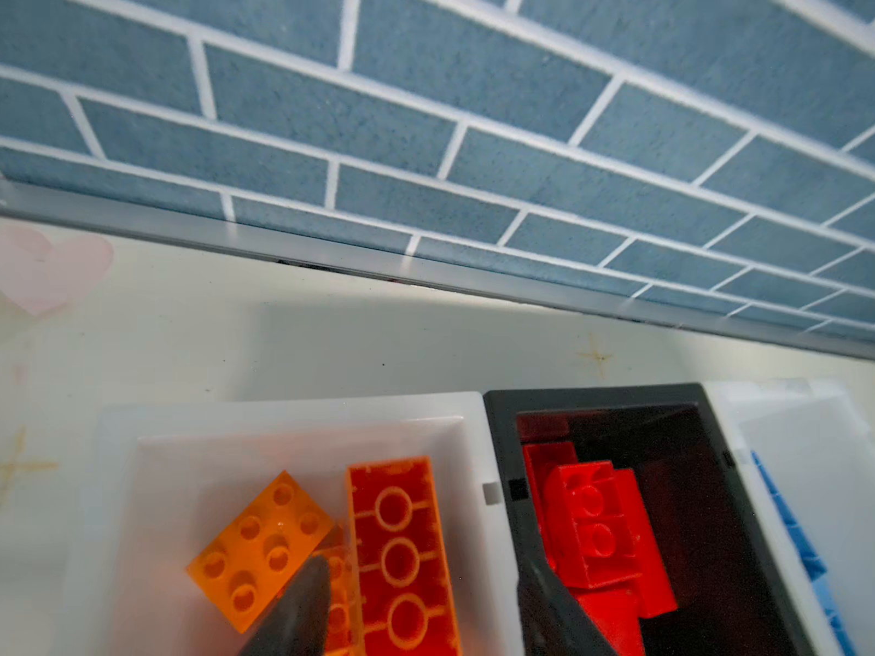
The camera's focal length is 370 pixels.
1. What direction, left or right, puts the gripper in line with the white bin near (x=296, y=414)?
From what I can see, left.
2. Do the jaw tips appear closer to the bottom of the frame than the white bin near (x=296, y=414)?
Yep.
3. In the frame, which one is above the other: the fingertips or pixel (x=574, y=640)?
In the frame, the fingertips are above pixel (x=574, y=640).
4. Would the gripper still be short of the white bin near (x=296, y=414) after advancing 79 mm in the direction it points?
Nope
